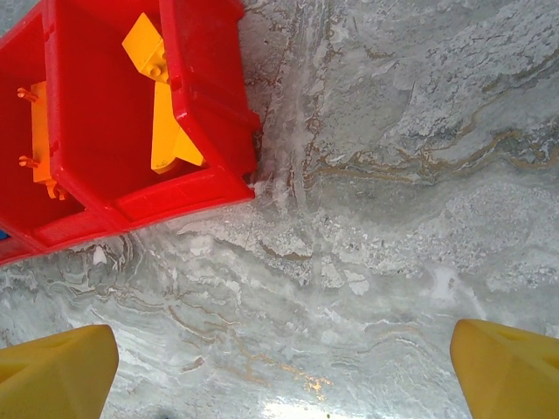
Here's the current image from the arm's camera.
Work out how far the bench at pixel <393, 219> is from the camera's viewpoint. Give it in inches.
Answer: 7.6 in
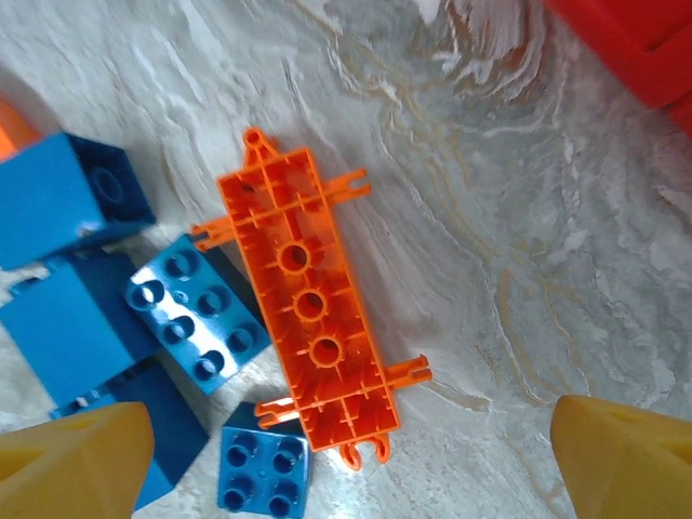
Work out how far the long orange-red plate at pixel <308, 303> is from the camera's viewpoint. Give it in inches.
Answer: 5.6 in
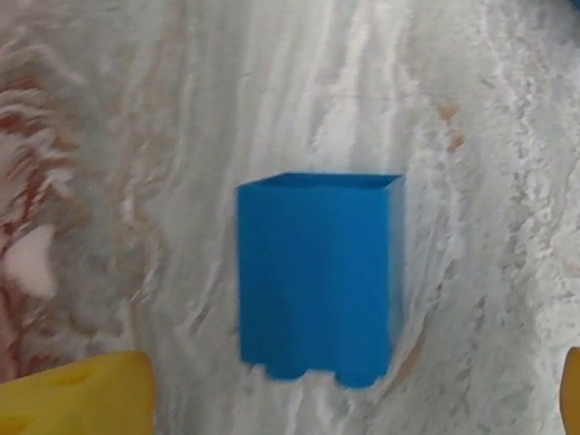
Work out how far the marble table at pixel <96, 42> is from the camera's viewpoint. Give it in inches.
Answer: 6.2 in
